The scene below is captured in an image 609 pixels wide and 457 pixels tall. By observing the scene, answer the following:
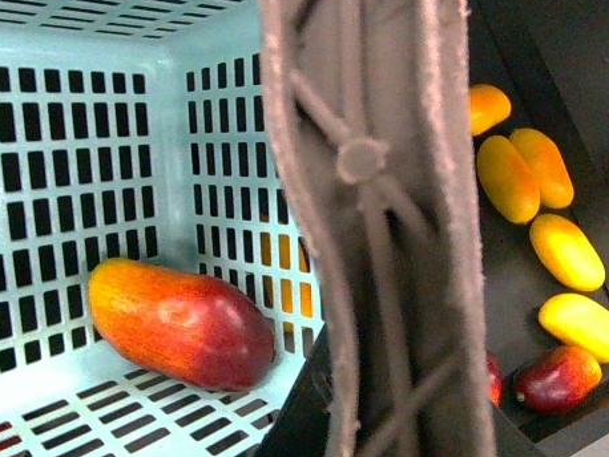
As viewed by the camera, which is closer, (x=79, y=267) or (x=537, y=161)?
(x=79, y=267)

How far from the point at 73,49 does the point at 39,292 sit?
0.14 meters

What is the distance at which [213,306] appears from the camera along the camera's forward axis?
0.28 meters

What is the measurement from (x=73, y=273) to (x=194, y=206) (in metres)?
0.08

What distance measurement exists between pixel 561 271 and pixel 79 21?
599 millimetres

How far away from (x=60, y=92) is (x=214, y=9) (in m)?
0.10

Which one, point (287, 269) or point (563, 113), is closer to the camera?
point (287, 269)

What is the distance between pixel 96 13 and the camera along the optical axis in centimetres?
26.1

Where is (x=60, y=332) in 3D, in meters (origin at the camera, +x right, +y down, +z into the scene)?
(-0.143, 0.061, 0.315)

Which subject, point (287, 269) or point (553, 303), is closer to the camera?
point (287, 269)

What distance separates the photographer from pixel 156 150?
0.34m

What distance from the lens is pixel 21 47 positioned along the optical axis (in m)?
0.28

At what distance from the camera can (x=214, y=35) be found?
0.961 feet

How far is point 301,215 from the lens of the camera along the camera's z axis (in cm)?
7.8

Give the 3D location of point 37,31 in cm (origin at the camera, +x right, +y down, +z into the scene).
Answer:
(-14.3, -10.6, 27.9)

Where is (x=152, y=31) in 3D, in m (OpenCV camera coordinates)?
(-0.087, -0.113, 0.297)

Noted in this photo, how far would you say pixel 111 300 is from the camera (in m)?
0.29

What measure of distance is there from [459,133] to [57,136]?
0.947 ft

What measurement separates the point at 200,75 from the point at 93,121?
70mm

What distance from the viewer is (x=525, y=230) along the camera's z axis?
2.193 ft

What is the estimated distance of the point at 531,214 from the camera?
63.9cm
